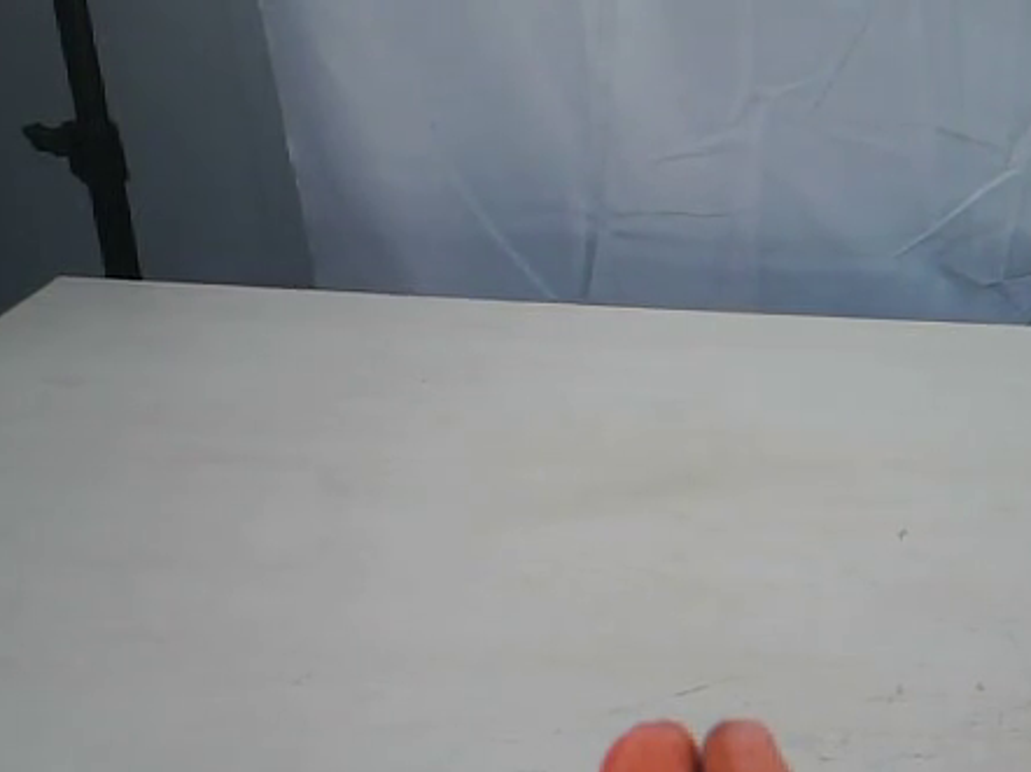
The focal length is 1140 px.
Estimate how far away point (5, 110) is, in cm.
74.1
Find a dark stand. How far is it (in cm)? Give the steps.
Position in the image: (85, 138)
Opposite edges: (43, 153), (118, 134)
Size in the image = √((118 − 43)² + (153 − 134)²) = 77 px
True size ≈ 4.7 cm
Distance = focal length × true size / size in the image = 1140 × 4.7 / 77 = 69.6 cm
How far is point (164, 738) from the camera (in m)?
0.37
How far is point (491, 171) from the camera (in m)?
0.72
